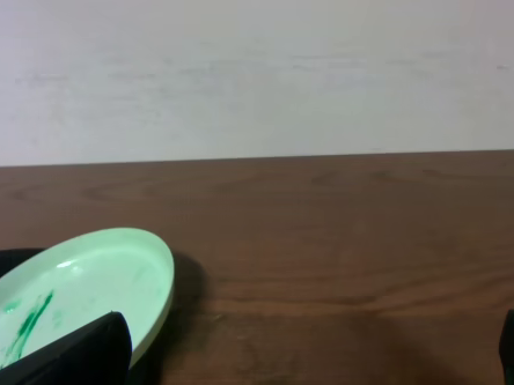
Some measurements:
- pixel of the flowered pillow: Not in the image.
